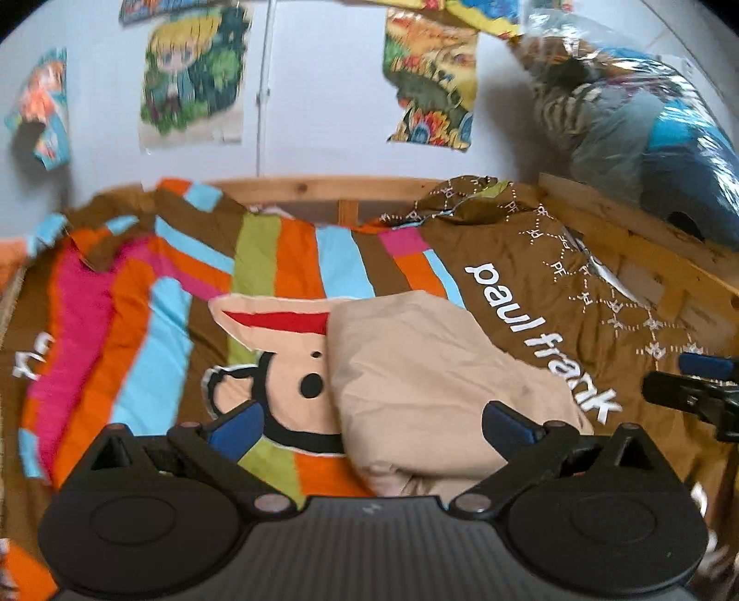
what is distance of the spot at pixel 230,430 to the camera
About 10.4 centimeters
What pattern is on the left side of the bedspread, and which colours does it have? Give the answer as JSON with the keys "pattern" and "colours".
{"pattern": "stripes", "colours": ["pink", "orange", "light blue", "brown", "green"]}
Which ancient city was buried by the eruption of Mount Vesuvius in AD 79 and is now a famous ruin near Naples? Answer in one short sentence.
The city was Pompeii.
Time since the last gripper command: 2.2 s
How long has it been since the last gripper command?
2.2 s
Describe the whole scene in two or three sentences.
A bed with a wooden frame is covered by a colourful cartoon bedspread, with a plain beige cloth or cushion lying on top. Colourful pictures hang on the pale wall behind it, and a shiny, clear plastic bag full of things sits at the upper right. Dark gripper parts with blue pads fill the bottom of the view.
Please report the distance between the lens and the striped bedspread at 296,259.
About 63.4 centimeters
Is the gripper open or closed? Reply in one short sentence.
The gripper is open.
